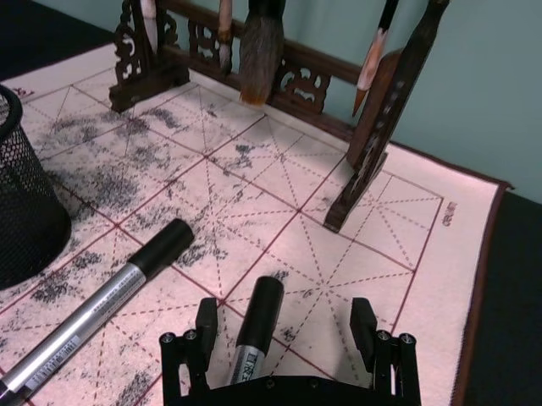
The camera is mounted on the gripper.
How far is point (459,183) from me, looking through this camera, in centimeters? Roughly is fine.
The range from the camera to point (459,183) is 32 centimetres.
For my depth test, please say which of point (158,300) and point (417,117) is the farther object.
Of point (158,300) and point (417,117), the more distant from the viewpoint is point (417,117).
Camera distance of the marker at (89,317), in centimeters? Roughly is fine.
Looking through the camera, the marker at (89,317) is about 18 centimetres away.
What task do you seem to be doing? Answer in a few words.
Picking up a marker
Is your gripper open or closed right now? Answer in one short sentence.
My gripper is open.
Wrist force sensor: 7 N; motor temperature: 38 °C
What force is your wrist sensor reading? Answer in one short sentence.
My wrist force sensor reads 7 N.
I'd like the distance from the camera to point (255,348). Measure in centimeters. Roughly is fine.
Looking through the camera, point (255,348) is about 18 centimetres away.
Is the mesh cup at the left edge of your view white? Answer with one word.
No
